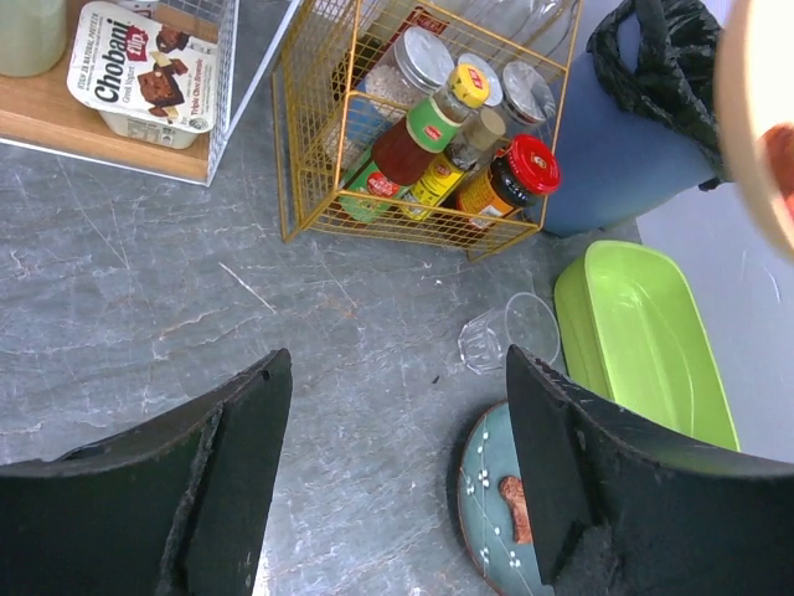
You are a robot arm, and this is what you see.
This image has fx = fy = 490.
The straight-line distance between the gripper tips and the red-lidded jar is 13.9 in.
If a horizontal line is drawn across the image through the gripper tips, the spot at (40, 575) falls below it.
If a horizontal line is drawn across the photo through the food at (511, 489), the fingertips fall above it.
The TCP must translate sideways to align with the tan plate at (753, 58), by 6.5 in right.
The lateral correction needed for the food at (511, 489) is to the right.
